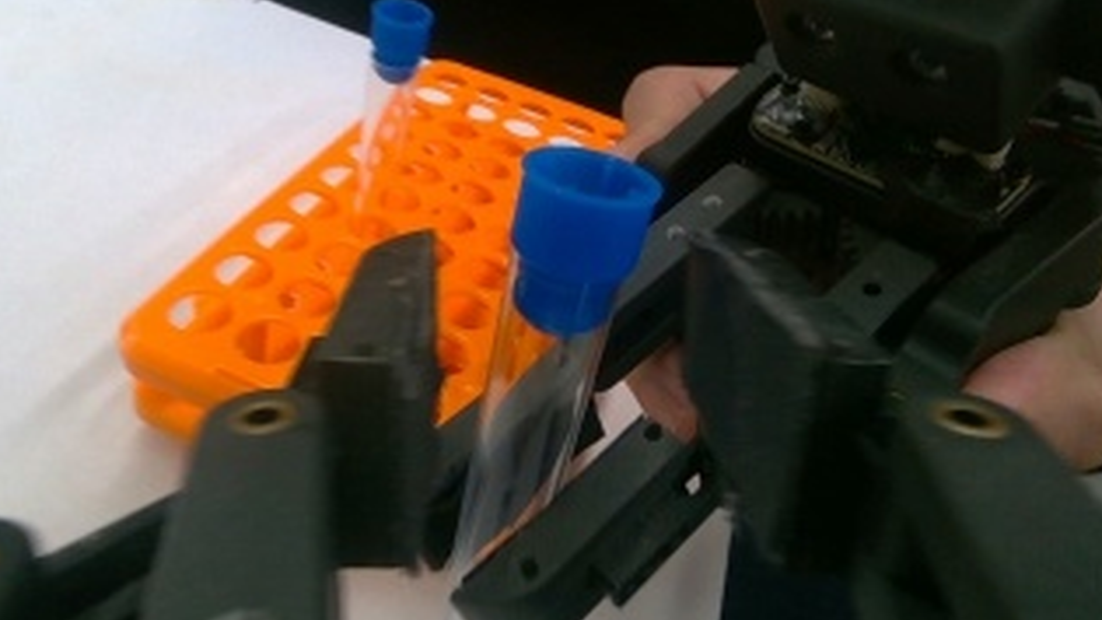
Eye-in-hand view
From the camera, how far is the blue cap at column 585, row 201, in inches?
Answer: It's roughly 3.3 in from the lens.
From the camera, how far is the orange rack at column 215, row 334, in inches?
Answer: It's roughly 8.5 in from the lens.
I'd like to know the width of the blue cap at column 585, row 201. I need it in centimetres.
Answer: Roughly 1.5 cm.
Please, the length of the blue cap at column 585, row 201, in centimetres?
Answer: Looks like 2.3 cm.
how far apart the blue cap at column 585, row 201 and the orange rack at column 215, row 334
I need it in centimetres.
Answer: They're about 16.0 cm apart.
